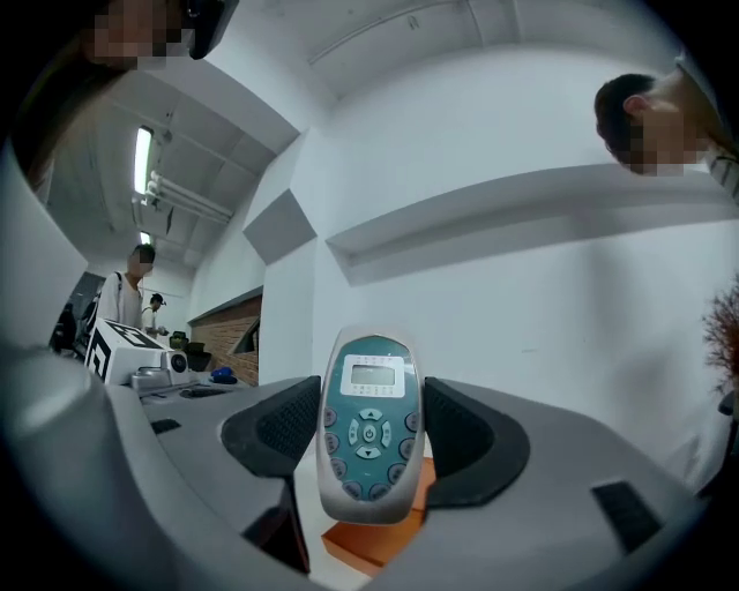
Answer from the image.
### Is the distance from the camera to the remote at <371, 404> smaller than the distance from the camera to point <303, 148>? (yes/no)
Yes.

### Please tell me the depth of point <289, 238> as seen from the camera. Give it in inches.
26.5 inches.

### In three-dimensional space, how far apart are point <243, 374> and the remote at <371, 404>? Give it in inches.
66.4 inches.

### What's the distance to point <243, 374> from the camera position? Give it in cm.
120.2 centimeters.

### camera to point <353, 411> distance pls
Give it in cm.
8.1 centimeters.

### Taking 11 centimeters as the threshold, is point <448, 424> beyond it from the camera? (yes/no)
No.

